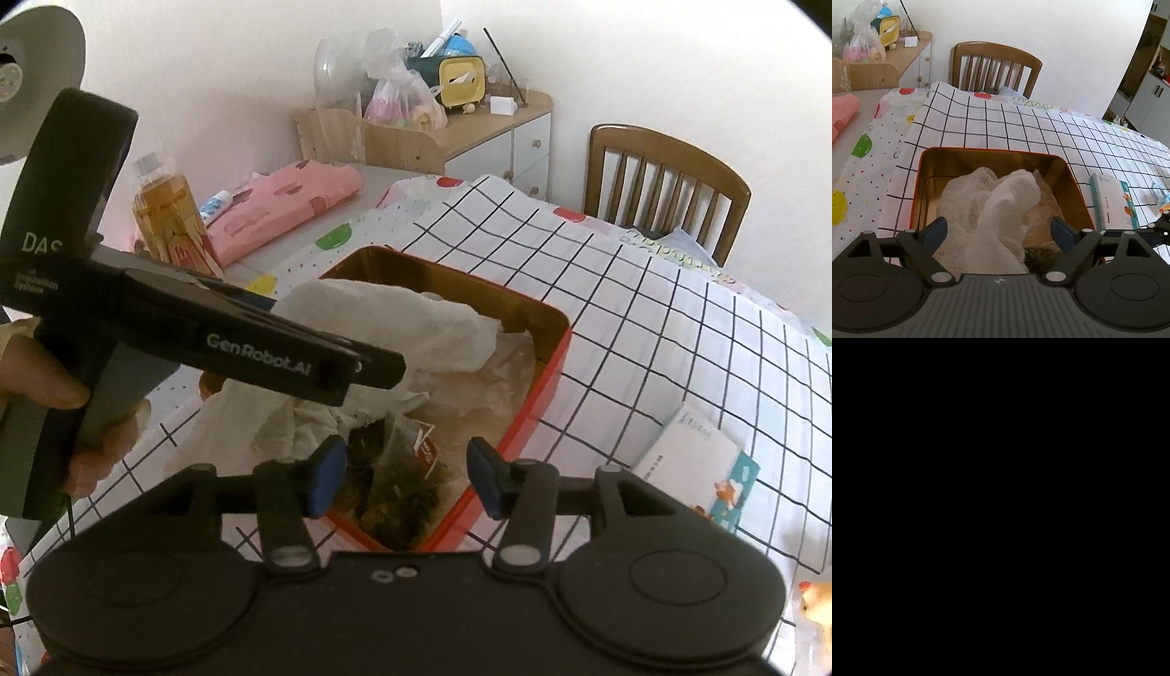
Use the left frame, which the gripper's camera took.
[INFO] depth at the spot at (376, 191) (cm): 52.7
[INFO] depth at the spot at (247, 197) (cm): 57.9
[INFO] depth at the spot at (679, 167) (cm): 68.0
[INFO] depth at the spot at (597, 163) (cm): 84.7
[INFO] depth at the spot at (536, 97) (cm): 84.6
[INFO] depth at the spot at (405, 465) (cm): 20.0
